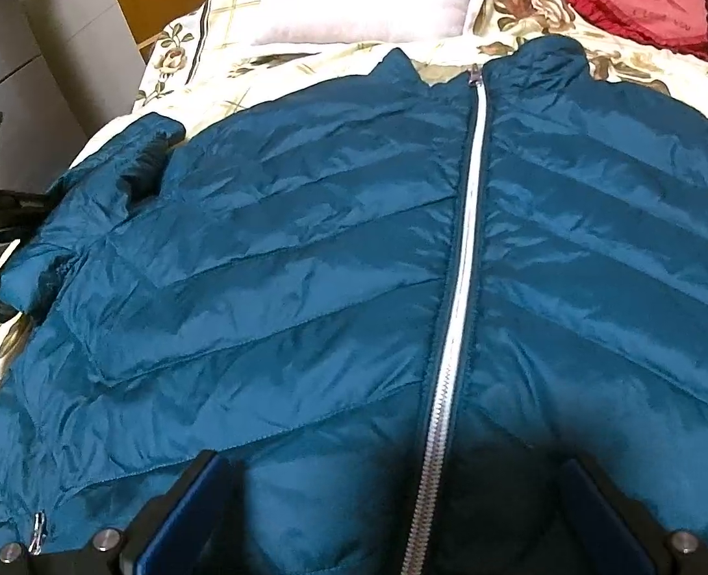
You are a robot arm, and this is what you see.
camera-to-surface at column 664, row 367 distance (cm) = 10
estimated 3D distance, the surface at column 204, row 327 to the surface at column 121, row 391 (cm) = 5
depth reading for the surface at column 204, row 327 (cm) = 17
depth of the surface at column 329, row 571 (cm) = 9
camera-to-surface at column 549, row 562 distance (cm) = 8
